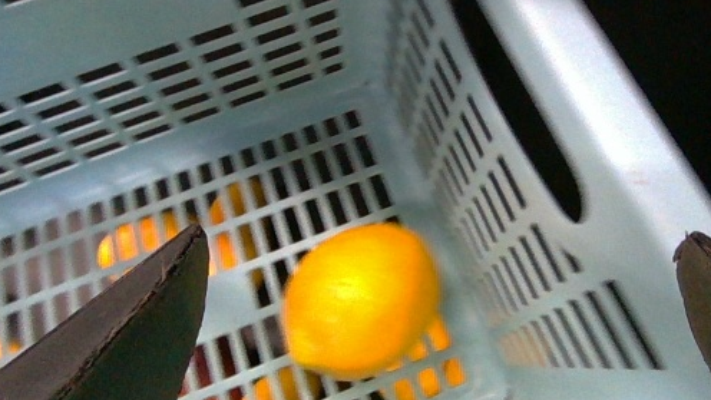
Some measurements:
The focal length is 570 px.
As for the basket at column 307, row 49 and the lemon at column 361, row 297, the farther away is the basket.
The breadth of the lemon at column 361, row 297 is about 0.078 m.
